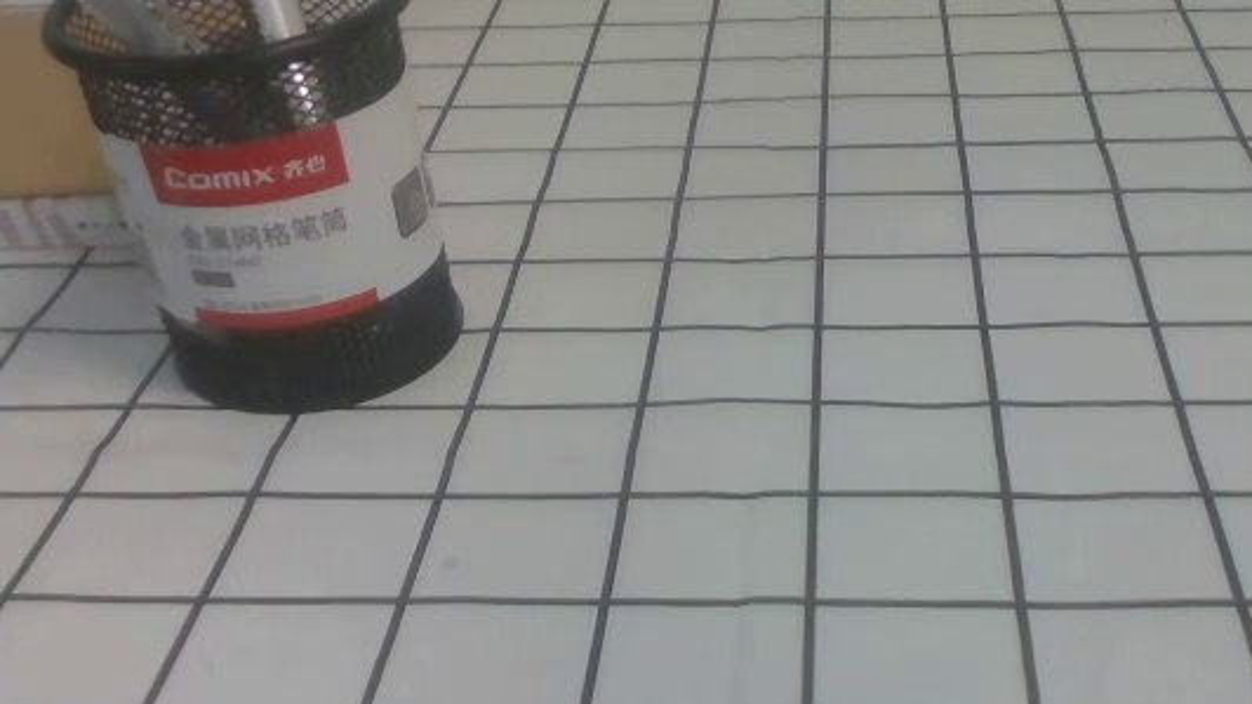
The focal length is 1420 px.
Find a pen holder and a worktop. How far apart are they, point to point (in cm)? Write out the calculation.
Pen holder: at (278, 206), depth ≈ 35.7 cm
Worktop: at (942, 570), depth ≈ 33.3 cm
Difference in the image plane ≈ 18.6 cm
Depth difference = 35.7 − 33.3 = 2.4 cm
Total distance = √(difference in the image plane² + depth difference²) = √(18.6² + 2.4²) = 18.8 cm
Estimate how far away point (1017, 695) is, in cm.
30.3
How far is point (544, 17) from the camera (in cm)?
60.7
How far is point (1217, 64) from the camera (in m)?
0.537
